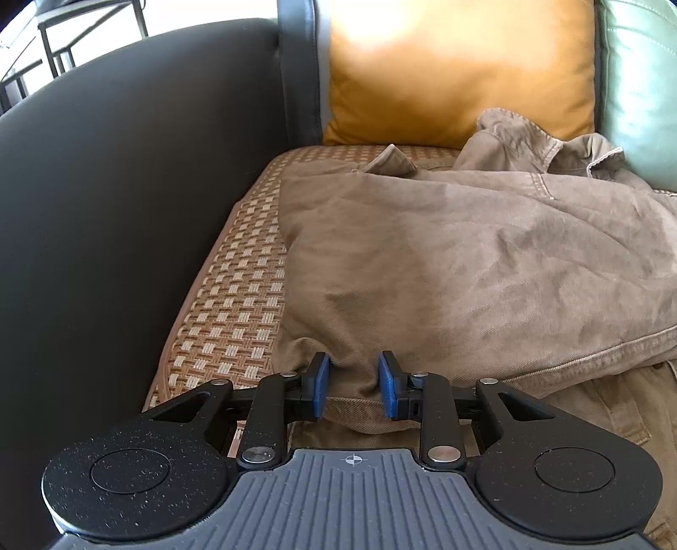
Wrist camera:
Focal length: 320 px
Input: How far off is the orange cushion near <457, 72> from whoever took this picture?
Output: In this image, the depth of the orange cushion near <457, 72> is roughly 29.4 cm.
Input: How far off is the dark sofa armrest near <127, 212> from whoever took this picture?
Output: In this image, the depth of the dark sofa armrest near <127, 212> is roughly 19.2 cm.
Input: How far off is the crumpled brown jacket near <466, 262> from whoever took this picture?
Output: In this image, the depth of the crumpled brown jacket near <466, 262> is roughly 16.6 cm.
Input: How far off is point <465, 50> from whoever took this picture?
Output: In this image, the depth of point <465, 50> is roughly 27.4 cm.
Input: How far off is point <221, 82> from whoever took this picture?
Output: In this image, the depth of point <221, 82> is roughly 28.6 cm.
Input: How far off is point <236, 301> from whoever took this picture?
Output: In this image, the depth of point <236, 301> is roughly 21.5 cm.
